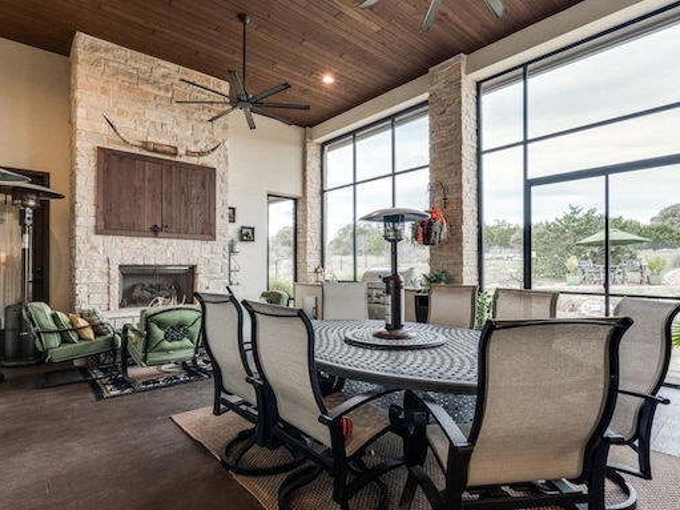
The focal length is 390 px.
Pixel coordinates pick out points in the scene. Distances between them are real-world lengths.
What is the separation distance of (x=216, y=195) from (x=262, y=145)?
1.90m

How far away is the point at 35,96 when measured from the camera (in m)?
5.26

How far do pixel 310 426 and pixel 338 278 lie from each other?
5.94 metres

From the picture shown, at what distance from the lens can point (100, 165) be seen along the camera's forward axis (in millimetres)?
5099

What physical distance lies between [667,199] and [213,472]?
15.5ft

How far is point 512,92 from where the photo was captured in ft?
17.2

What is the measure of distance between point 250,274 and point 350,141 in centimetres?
325

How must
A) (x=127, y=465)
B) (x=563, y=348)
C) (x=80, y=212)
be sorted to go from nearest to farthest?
(x=563, y=348) → (x=127, y=465) → (x=80, y=212)

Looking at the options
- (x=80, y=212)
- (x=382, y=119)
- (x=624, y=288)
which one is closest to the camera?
(x=624, y=288)

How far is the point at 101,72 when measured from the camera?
5.09 metres

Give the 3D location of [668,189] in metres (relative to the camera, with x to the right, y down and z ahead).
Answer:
(3.31, -0.65, 3.90)

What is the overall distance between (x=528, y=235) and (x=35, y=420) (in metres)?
5.34

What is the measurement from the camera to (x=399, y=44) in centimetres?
517

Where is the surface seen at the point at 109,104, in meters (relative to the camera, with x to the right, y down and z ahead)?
(-3.03, -1.97, 5.18)

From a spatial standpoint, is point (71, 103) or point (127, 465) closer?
point (127, 465)

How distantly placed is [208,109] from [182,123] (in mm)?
478

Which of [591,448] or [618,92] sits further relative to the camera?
[618,92]

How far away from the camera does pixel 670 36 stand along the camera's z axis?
4008 millimetres

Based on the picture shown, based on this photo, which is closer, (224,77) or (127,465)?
(127,465)

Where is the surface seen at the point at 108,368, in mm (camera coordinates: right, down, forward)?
(-2617, 1281, 4383)

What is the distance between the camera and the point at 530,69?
199 inches

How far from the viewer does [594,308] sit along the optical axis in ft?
14.3

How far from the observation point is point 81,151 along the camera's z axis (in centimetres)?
497
